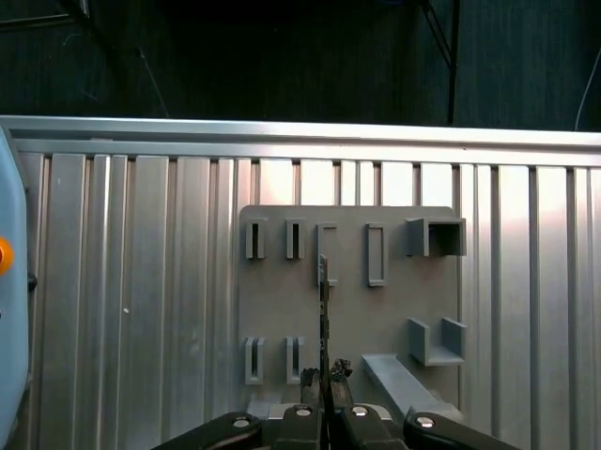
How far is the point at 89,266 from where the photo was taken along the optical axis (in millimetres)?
344

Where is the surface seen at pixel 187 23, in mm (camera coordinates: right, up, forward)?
(-353, 651, 1163)

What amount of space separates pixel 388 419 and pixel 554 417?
1.161 feet

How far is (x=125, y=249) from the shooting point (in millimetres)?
347

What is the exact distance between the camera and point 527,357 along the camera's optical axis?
1.181 ft

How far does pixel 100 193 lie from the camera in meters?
0.349

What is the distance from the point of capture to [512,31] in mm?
1266

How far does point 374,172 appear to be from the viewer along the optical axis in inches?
14.37

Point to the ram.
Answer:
[324,300]

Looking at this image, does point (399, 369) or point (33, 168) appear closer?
point (399, 369)

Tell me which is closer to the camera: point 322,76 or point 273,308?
point 273,308

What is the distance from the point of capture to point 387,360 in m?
0.335

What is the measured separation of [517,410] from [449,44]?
110.9cm

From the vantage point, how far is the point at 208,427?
101 mm

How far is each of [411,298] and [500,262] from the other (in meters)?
0.097

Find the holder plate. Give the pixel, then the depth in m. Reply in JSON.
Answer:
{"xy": [394, 310], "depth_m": 0.350}

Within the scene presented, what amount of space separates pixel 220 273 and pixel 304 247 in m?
0.083

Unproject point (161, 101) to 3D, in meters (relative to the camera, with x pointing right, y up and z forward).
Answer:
(-0.426, 0.399, 1.149)

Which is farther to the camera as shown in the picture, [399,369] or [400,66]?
[400,66]
